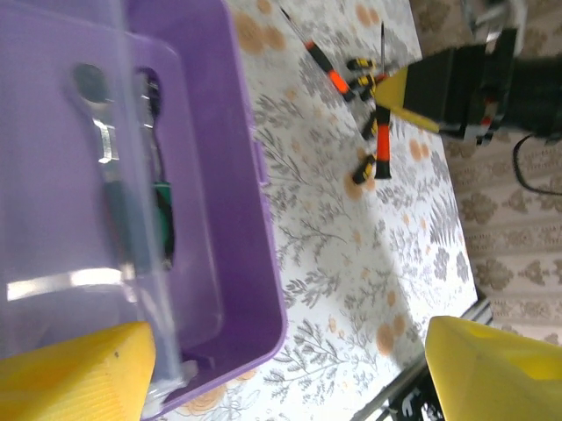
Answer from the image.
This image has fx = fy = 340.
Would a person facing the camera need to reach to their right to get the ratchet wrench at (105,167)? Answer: Yes.
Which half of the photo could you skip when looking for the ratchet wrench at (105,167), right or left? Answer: Right.
